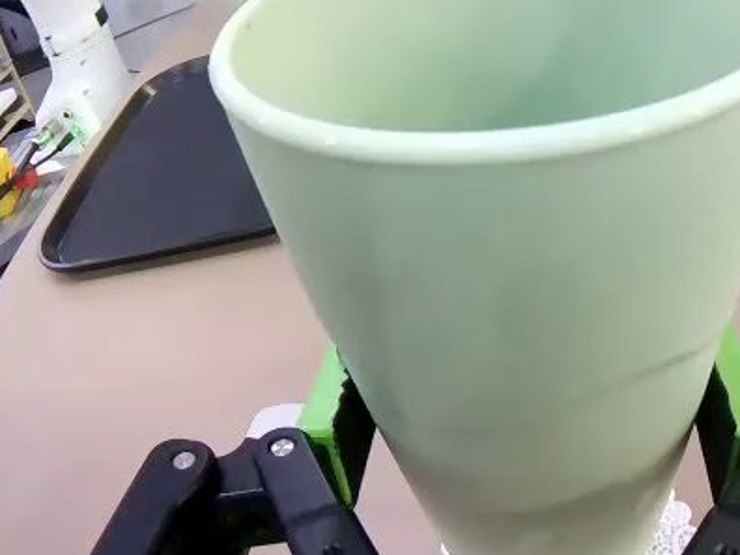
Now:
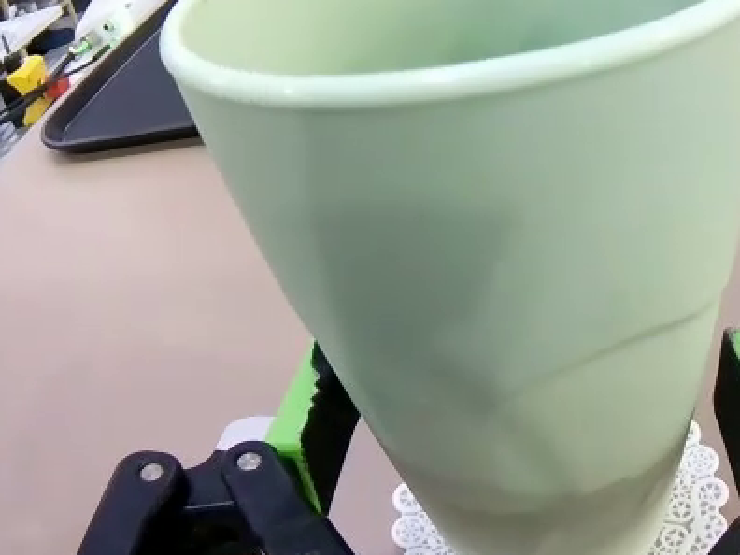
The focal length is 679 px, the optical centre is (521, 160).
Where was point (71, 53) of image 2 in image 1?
[35, 143]
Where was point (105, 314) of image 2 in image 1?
[148, 436]
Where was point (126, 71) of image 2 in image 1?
[105, 177]
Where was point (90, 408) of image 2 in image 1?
hidden
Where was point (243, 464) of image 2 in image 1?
on the gripper
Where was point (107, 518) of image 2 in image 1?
on the gripper
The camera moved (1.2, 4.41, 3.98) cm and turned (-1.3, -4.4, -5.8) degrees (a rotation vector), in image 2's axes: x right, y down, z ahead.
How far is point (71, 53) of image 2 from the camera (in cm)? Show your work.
Same point in image 1: (35, 143)
Lens distortion: too large to triangulate
Estimated depth ≈ 82.9 cm
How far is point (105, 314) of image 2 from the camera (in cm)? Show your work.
Same point in image 1: (148, 436)
Lens distortion: too large to triangulate
Estimated depth ≈ 26.9 cm
